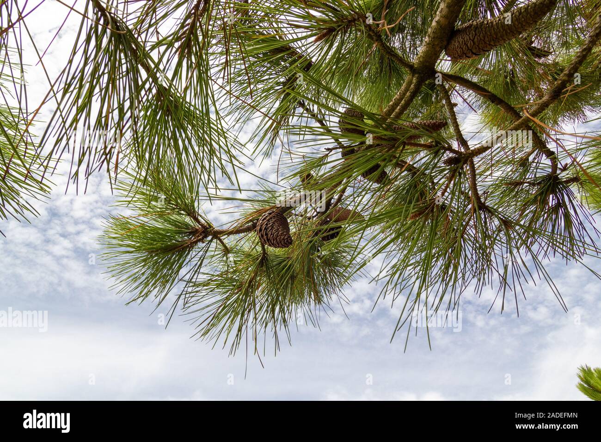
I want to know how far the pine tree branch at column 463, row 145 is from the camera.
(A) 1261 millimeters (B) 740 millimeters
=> B
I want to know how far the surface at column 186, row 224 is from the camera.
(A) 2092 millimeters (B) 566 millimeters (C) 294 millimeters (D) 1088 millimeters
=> D
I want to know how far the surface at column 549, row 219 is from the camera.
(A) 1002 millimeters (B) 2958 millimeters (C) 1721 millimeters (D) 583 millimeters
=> A
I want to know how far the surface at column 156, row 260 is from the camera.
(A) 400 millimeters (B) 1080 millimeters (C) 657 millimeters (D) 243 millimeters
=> B
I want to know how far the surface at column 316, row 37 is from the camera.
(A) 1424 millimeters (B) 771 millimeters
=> B
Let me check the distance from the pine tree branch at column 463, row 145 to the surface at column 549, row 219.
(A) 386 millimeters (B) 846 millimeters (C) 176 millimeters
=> A
